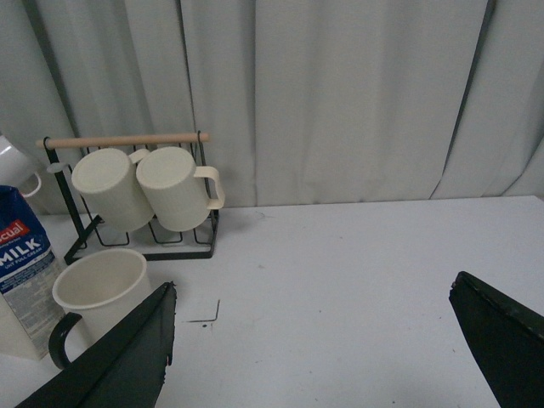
| forward fingertip travel left to the cup at (171,178) | 0.304 meters |
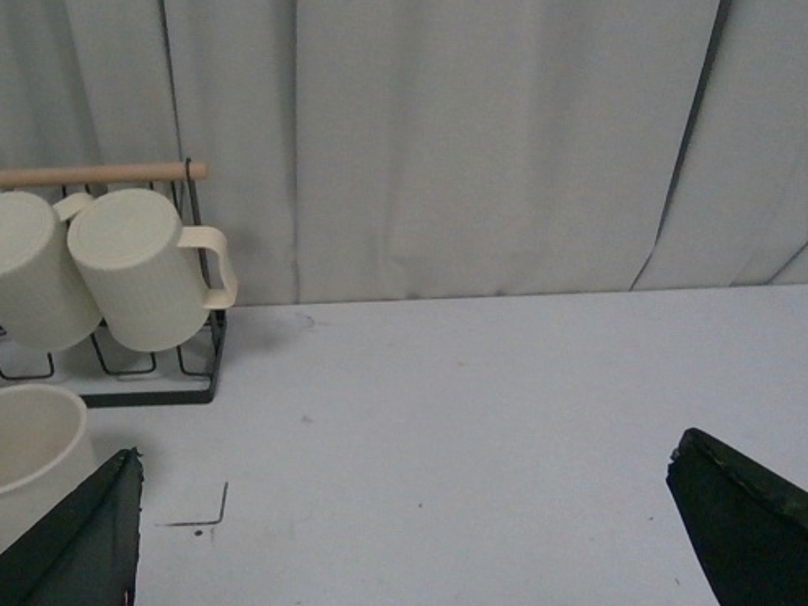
| forward fingertip travel left to the cup at (133,249) | 0.306 meters |
